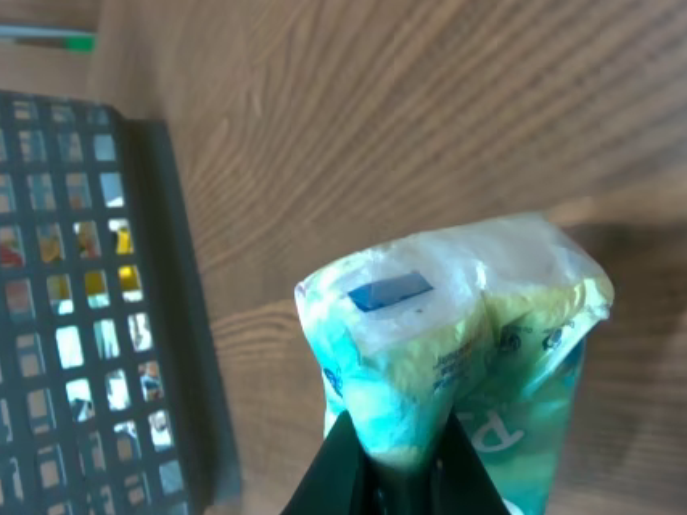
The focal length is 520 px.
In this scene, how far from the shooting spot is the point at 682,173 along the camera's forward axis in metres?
0.110

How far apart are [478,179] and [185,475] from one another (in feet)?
1.090

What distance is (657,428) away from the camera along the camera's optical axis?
124 millimetres

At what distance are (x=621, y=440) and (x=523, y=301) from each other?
0.071 meters

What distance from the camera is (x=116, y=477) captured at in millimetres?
365

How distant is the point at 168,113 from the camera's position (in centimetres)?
45.2

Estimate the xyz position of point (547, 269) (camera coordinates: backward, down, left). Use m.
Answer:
(-0.097, 0.002, -0.039)

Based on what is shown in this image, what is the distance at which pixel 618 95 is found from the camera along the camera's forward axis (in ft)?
0.394

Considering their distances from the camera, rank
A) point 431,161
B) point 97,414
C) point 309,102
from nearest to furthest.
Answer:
point 431,161 → point 309,102 → point 97,414

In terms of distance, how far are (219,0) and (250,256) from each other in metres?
0.157

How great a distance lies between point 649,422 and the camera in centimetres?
12.5

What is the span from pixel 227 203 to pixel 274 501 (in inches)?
8.17

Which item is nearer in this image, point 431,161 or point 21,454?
point 431,161

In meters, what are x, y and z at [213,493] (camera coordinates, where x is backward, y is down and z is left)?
(-0.414, 0.182, 0.099)

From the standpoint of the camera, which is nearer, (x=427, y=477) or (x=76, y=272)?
(x=427, y=477)

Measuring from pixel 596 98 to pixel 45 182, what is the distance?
374 mm

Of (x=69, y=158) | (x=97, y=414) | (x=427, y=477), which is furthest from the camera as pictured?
(x=69, y=158)

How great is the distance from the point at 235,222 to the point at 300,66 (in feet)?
0.439

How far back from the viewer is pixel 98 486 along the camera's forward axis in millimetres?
359

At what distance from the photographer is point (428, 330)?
78mm

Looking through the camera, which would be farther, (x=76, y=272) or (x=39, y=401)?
(x=76, y=272)

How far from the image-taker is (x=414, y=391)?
7.5 centimetres

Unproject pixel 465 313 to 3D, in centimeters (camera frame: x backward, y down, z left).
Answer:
(-8.4, 0.9, -2.0)
